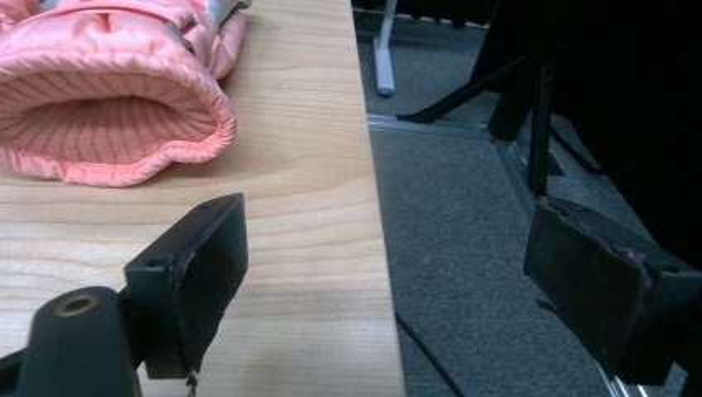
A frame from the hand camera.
300 cm — is point (389, 129) closer than that to the camera? yes
How far off is point (437, 315) from whoever took this picture? A rough figure will do. Its depth is about 79 cm.
Okay, how far behind point (598, 265) does point (469, 174) sit? A rough figure will do. About 106 cm further away.
